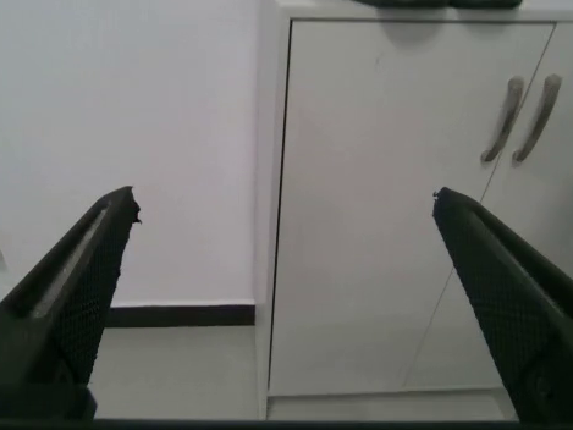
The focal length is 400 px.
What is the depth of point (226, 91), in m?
0.60
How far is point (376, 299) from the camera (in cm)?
52.2
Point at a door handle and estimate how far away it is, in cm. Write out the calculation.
Location: (516, 83)
Endpoints: (489, 161), (521, 77)
Span in the image = sqrt((521 - 489)^2 + (161 - 77)^2) = 90 px
Real span ≈ 8.3 cm
Distance = focal length * real span / span in the image = 400 * 8.3 / 90 = 36.9 cm
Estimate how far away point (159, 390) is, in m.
0.76
